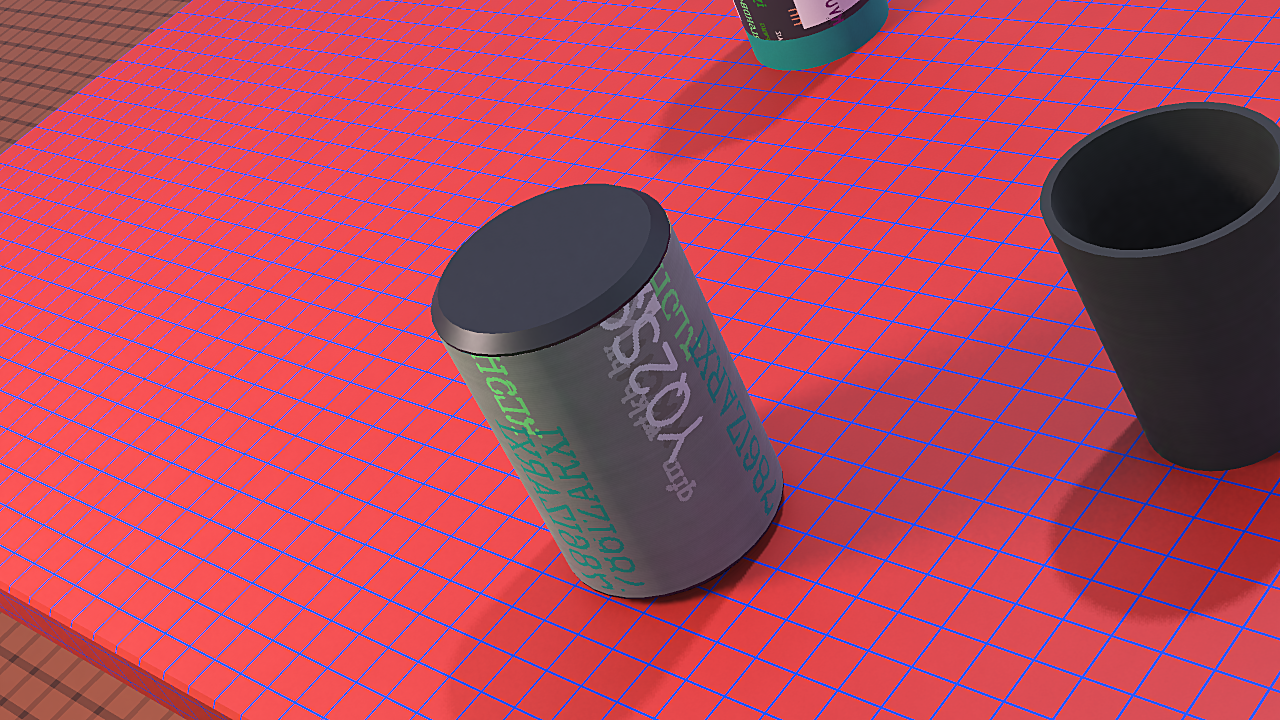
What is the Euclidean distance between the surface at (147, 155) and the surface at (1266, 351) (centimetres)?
62
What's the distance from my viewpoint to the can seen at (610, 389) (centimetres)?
54
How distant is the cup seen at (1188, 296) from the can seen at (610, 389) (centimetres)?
16
